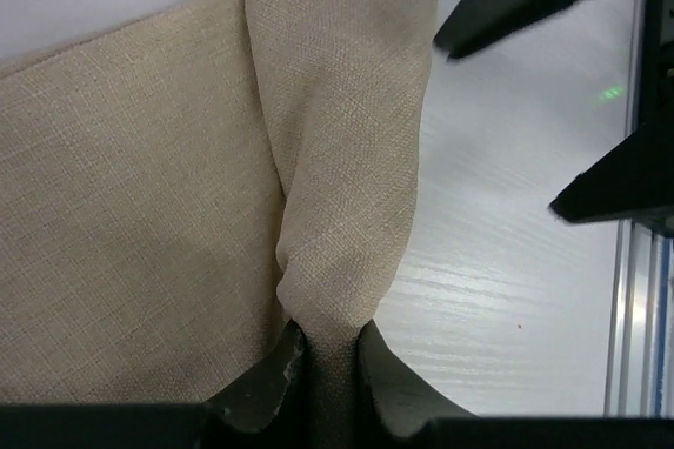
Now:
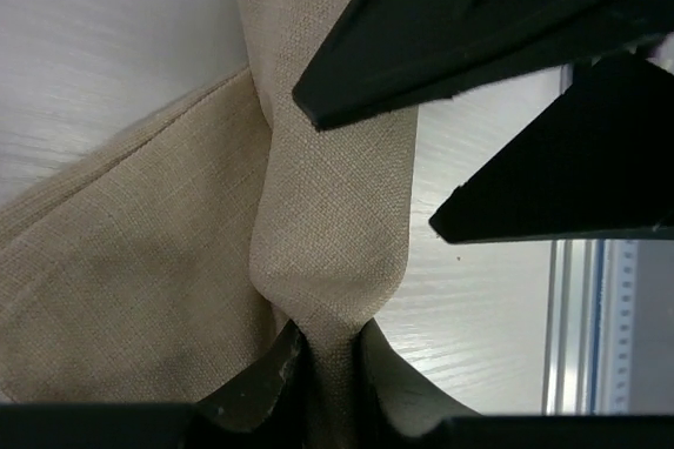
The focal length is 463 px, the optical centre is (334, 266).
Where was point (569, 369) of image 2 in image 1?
out of view
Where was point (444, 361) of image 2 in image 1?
hidden
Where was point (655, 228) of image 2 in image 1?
moved
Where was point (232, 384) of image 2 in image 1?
on the gripper
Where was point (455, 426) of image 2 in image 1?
on the gripper
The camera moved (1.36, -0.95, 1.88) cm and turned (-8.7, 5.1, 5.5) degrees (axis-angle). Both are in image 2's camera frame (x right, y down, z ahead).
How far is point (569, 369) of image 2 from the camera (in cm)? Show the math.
In image 1: out of view, so can't triangulate
Depth by eye: about 29.6 cm
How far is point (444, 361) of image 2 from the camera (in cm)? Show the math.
In image 1: hidden, so can't triangulate
Depth by eye: about 21.3 cm
